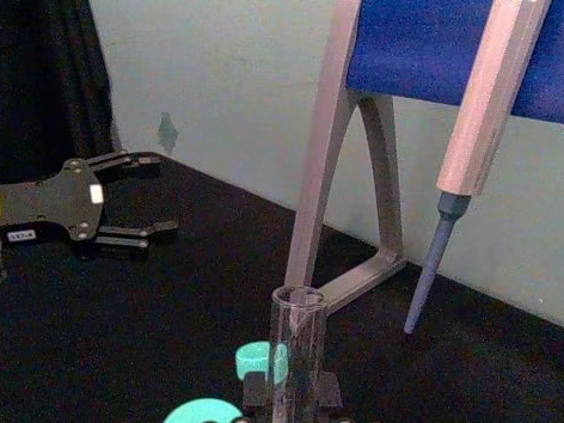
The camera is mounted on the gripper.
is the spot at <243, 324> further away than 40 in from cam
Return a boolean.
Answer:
false
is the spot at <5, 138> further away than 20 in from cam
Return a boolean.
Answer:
true
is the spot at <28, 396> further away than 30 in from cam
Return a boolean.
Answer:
false
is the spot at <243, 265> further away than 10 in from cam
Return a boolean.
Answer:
true
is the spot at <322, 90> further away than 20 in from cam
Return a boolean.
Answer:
false
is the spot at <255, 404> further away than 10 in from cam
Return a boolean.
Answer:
false
